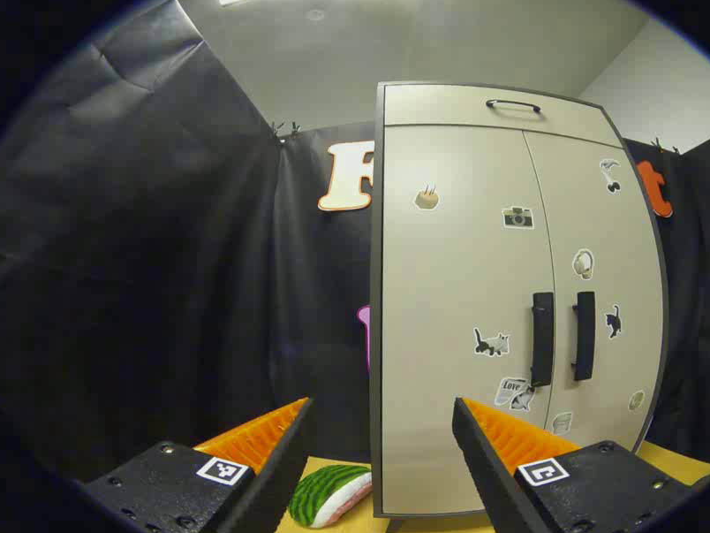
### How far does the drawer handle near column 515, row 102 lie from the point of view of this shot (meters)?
0.405 meters

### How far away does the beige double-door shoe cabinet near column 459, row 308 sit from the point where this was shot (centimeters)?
35.0 centimeters

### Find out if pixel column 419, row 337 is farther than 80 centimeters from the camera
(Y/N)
N

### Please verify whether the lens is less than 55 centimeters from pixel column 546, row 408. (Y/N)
Y

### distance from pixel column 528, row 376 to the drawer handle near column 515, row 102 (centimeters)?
56.5 centimeters

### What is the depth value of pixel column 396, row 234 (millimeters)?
387 millimeters

